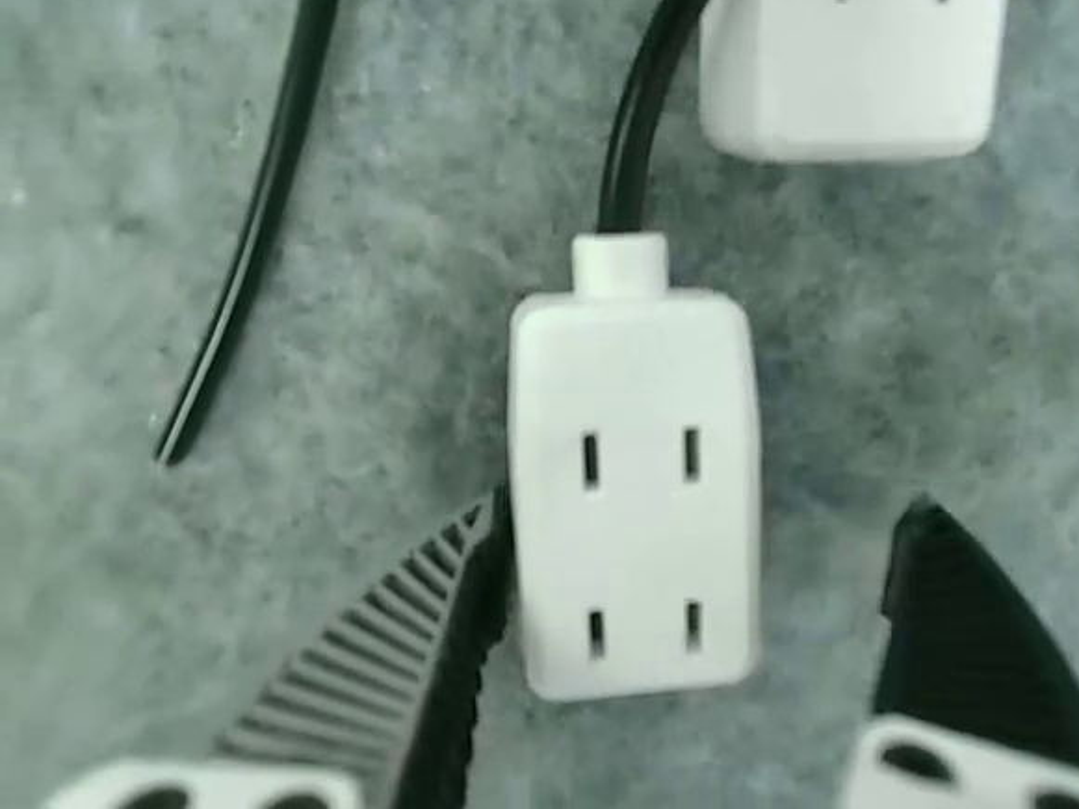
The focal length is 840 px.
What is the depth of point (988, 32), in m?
0.09
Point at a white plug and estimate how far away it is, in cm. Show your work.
Location: (634, 414)
Edges: (627, 237), (642, 691)
Apparent size = √((642 − 627)² + (691 − 237)²) = 454 px
Actual size ≈ 5.5 cm
Distance from the camera = focal length × actual size / apparent size = 840 × 5.5 / 454 = 10.2 cm
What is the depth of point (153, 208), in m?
0.10
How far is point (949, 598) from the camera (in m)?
0.09
